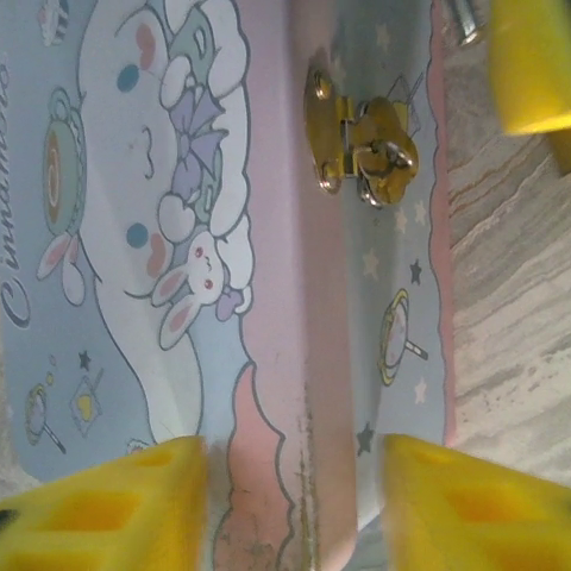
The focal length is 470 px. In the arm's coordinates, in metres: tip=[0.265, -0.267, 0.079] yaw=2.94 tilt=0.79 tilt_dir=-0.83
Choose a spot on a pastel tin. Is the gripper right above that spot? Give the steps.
Pastel tin: pixel (137, 238)
Spot straight below the gripper: (291, 461)
Error right in the picture ~ -0.022 m
Error up in the picture ~ 0.044 m
Picture right, in the arm's axes = (cos(yaw), sin(yaw)) = (cos(2.94), sin(2.94)) = (-0.980, 0.200)
Picture up, in the arm's axes = (-sin(yaw), cos(yaw)) = (-0.200, -0.980)
Move = error right * picture right + error up * picture up = -0.022 * (-0.980, 0.200) + 0.044 * (-0.200, -0.980) = (0.013, -0.048) m
Target = tip + move = (0.265, -0.267) + (0.013, -0.048) = (0.278, -0.315) m
Length of the move = sqrt(0.013**2 + (-0.048)**2) = 0.050 m
Lined up (within 0.02 m)? 0.050 >= 0.02, so no
